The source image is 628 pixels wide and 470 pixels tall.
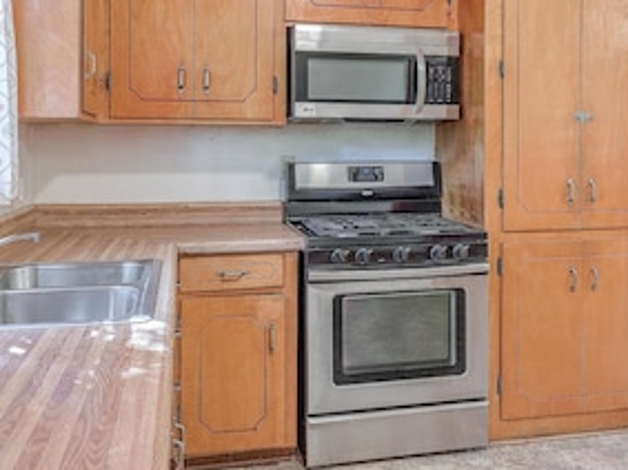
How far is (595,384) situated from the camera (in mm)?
3194

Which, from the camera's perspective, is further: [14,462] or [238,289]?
[238,289]

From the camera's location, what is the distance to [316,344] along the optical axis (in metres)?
2.87

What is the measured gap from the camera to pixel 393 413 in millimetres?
2946

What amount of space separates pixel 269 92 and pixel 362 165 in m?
0.57

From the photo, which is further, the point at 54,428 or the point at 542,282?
the point at 542,282

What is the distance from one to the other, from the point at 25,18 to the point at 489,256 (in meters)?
1.98

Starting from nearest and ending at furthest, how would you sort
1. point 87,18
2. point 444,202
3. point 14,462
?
point 14,462 < point 87,18 < point 444,202

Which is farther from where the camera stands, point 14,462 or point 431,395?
point 431,395

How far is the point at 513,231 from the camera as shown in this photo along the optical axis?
3058mm

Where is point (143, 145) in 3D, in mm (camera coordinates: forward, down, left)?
(3315, -413, 767)

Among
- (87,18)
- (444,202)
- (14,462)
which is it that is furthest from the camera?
(444,202)

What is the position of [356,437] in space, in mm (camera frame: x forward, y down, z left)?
(2928, 774, -170)

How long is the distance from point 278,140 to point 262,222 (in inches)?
15.4

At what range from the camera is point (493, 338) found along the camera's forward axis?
3.08 m

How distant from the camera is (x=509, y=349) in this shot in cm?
309

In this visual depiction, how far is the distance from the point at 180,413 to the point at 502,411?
1.32 m

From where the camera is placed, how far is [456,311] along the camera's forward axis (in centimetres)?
297

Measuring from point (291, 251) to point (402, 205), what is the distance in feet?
2.48

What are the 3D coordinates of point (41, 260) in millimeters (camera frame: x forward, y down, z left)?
(2389, 72, 862)

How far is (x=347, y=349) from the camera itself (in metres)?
2.89

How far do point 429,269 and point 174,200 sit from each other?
47.8 inches

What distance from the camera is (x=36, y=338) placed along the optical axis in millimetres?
1525
